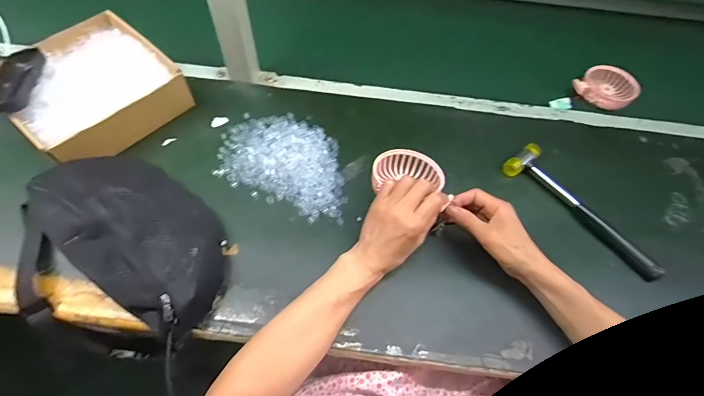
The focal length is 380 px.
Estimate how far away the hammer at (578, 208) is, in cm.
55.2
